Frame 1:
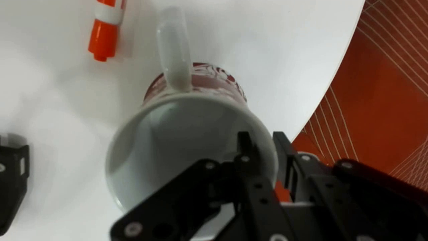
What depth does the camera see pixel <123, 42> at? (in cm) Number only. 18.8
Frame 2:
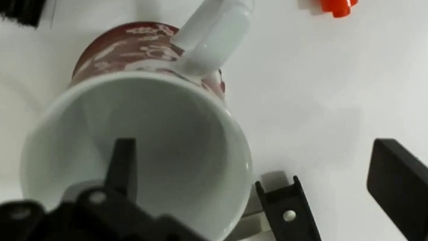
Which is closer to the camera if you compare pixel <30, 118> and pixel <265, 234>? pixel <30, 118>
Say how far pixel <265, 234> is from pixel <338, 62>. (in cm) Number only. 12.5
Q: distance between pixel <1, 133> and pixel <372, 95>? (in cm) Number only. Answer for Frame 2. 22.4
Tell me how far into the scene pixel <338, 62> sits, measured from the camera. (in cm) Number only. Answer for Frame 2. 25.8
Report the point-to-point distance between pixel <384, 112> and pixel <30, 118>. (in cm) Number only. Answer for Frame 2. 21.3
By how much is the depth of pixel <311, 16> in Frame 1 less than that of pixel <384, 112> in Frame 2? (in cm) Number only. 8.3
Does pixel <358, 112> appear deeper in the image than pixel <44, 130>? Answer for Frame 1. Yes.
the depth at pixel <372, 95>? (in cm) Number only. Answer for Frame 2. 26.9
